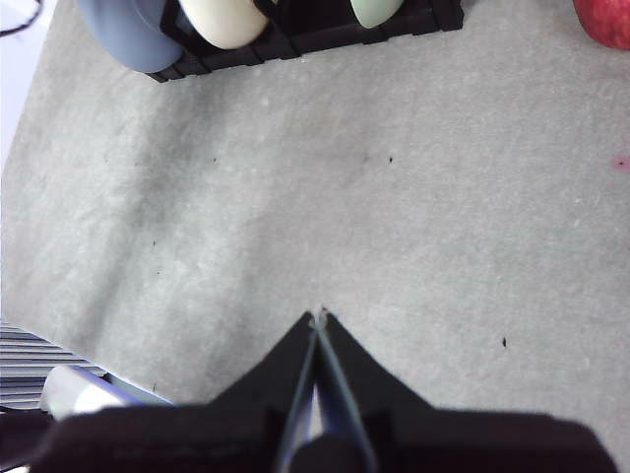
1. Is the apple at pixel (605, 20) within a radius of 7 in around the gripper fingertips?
No
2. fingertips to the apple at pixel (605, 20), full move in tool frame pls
6.5 in to the right; 3.8 in up; 7.3 in forward
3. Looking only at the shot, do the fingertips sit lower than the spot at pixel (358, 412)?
No
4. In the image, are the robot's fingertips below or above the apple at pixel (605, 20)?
Below
